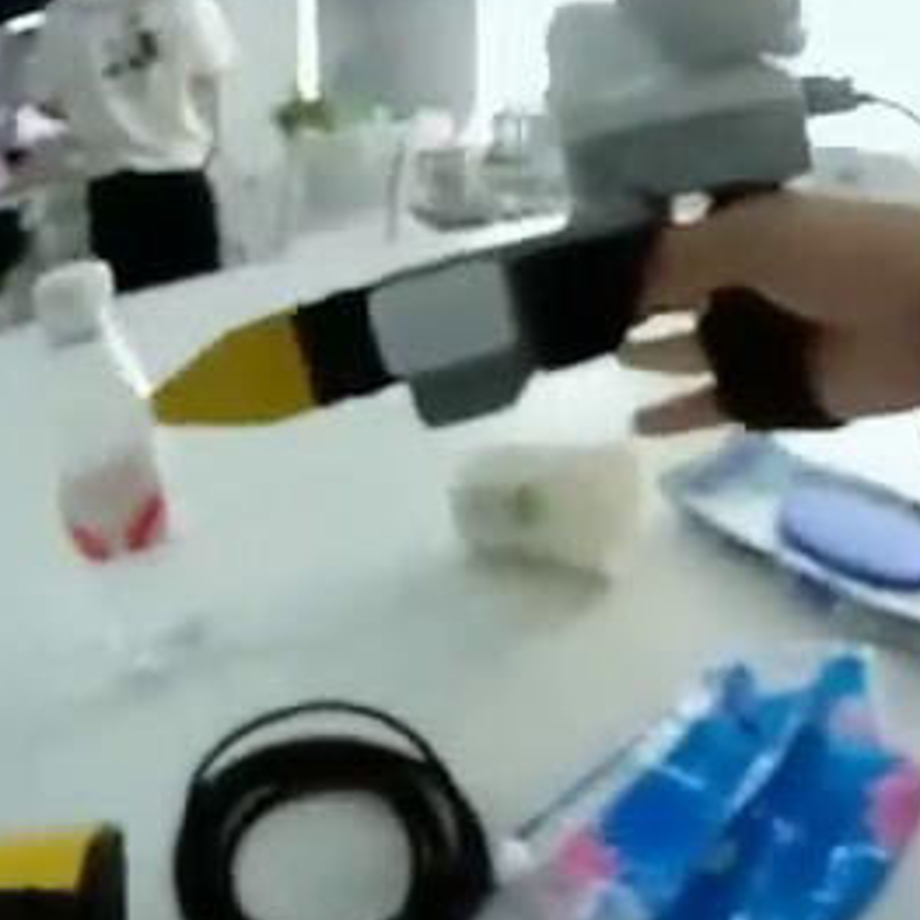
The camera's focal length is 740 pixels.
If the photo were rotated 90 degrees clockwise, which would be further left: the blue printed packet @ (750, 837) or the small pale block @ (550, 501)?

the blue printed packet

If the blue printed packet @ (750, 837) tows the small pale block @ (550, 501) behind it, which way is the pair heading in the image, right or left?

right

Viewed upside down, would the blue printed packet @ (750, 837) look lower in the photo than the small pale block @ (550, 501)?

no

Suppose you skip the blue printed packet @ (750, 837) except when it is nearer the camera than the small pale block @ (550, 501). Do you skip the blue printed packet @ (750, 837)?

no

Would the flat tray @ (855, 540) appear on the left or right if this photo were shown unmirrored?

right

Would light from a torch held at the blue printed packet @ (750, 837) have to travel left or right across the picture to reach the small pale block @ (550, 501)?

left

